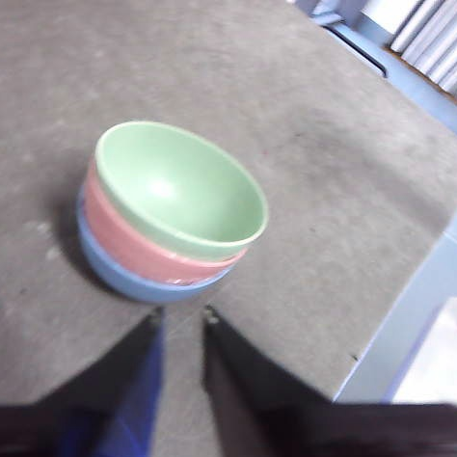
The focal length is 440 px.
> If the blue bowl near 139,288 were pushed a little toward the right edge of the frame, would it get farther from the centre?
no
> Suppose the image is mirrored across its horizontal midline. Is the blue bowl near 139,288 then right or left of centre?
left
